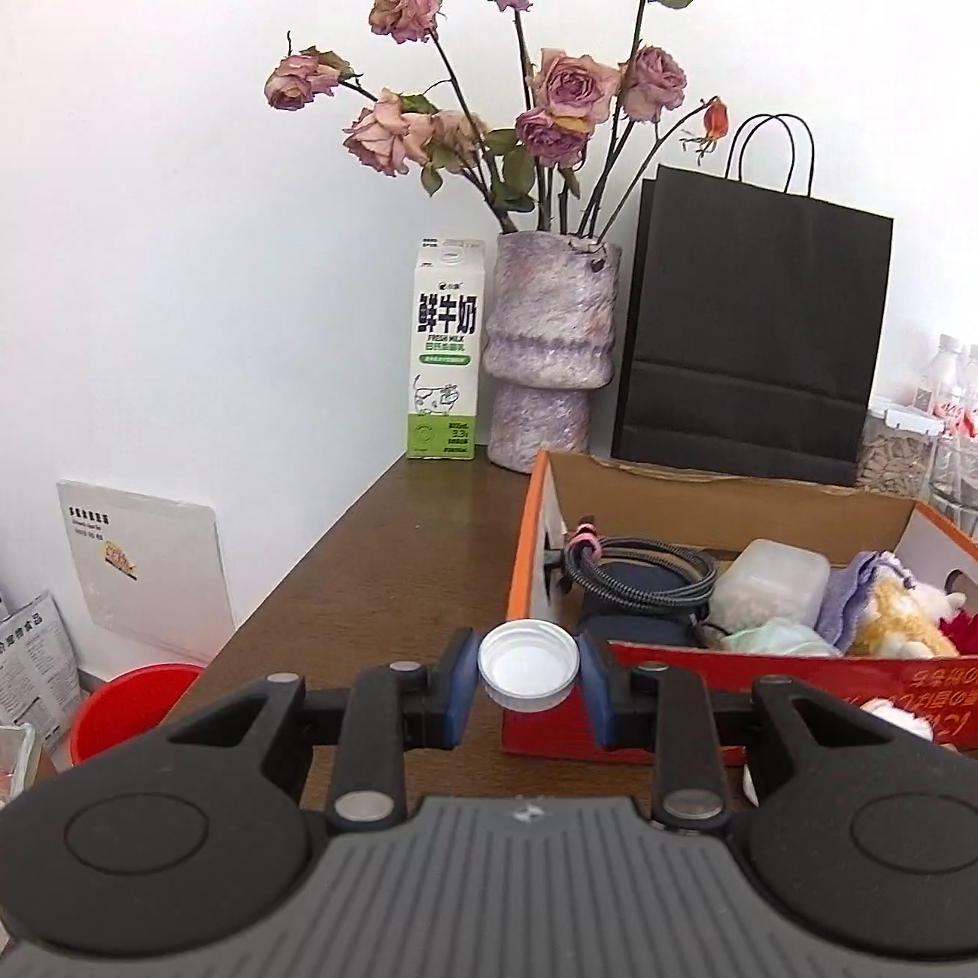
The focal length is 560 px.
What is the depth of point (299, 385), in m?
0.68
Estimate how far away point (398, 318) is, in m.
0.64
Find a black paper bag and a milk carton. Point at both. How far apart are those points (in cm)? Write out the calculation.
Black paper bag: pixel (758, 293), depth ~ 48.6 cm
Milk carton: pixel (449, 276), depth ~ 52.3 cm
Difference in the image plane ~ 30.2 cm
Depth difference = 52.3 - 48.6 = 3.7 cm
Distance = sqrt(difference in the image plane**2 + depth difference**2) = sqrt(30.2**2 + 3.7**2) = 30.4 cm
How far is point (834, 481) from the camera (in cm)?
53.2
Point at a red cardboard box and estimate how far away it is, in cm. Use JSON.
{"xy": [716, 514], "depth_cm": 41.8}
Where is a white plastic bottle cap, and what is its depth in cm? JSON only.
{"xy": [528, 660], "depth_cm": 14.3}
